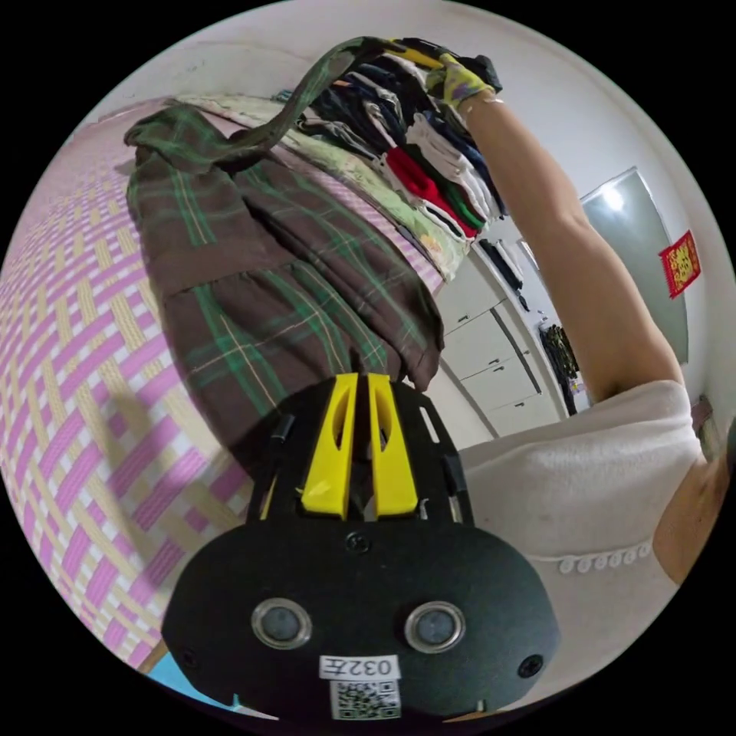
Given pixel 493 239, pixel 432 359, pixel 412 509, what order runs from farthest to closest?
pixel 493 239
pixel 432 359
pixel 412 509

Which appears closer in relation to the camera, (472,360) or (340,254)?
(340,254)

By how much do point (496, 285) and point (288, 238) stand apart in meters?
1.36

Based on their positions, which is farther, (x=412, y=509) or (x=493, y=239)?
(x=493, y=239)

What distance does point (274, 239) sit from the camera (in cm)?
18.3

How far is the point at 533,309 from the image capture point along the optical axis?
54.24 inches

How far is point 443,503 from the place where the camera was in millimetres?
61

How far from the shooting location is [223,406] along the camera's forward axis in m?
0.12

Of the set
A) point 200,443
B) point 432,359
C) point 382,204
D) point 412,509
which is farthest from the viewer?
point 382,204

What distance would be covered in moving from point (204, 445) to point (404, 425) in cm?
12.7

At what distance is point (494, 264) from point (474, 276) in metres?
0.18

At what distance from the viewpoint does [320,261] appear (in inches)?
7.57

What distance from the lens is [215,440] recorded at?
11.6cm

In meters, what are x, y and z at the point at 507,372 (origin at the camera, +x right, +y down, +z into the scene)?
(0.987, -0.020, 1.401)

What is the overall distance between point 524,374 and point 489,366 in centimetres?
27.5

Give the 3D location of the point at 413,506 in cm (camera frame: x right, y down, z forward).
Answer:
(1.3, 4.2, 6.0)

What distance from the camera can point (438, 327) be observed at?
0.32 m

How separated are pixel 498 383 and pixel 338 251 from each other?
1.64m

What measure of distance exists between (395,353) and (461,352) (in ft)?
4.76

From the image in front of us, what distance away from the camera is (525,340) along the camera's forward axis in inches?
47.99

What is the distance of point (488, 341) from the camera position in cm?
136.8

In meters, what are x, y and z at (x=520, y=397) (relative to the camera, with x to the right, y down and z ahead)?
(1.148, 0.175, 1.439)

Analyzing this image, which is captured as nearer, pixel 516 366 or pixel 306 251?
pixel 306 251
